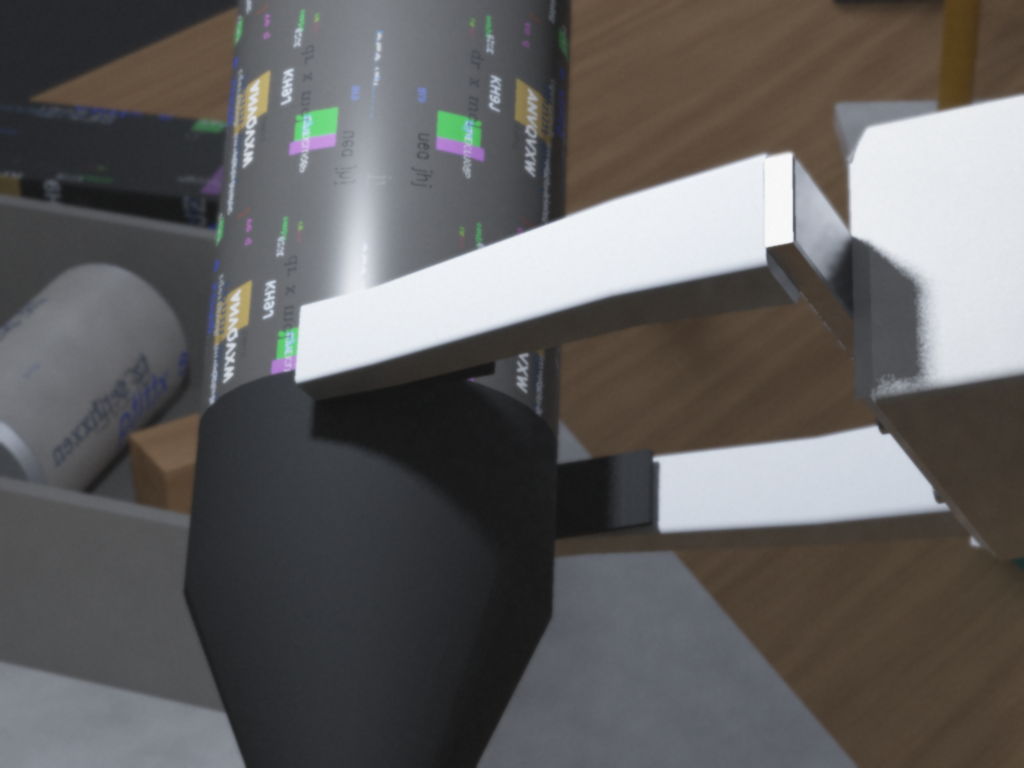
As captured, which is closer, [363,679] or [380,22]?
[363,679]

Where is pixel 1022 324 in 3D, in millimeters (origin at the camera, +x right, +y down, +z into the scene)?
(89, -10, 477)

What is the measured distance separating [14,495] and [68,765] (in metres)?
0.094

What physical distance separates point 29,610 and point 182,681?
0.199 feet

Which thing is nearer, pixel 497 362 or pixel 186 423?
pixel 497 362

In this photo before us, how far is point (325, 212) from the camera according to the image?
562mm

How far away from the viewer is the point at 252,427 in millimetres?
547

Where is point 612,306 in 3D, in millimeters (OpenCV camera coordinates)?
(18, -14, 495)

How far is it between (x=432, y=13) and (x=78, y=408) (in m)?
0.475

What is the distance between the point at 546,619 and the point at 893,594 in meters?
0.470

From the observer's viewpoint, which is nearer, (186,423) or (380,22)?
(380,22)

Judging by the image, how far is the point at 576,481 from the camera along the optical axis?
59.9cm

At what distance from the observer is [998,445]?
1.637 ft

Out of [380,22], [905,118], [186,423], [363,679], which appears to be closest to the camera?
[363,679]

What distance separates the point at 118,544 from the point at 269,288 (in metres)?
0.386

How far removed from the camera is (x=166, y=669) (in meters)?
0.950

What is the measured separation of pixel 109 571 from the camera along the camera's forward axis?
0.937 metres

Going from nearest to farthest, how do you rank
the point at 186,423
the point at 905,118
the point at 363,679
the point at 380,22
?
the point at 363,679
the point at 380,22
the point at 186,423
the point at 905,118

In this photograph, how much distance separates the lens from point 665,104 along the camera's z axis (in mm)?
1383

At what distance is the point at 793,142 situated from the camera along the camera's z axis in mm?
1343

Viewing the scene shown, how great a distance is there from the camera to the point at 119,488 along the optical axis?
1070 millimetres

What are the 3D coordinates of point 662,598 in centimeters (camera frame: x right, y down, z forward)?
(5.5, 7.9, 100.7)

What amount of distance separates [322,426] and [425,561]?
3.4 centimetres
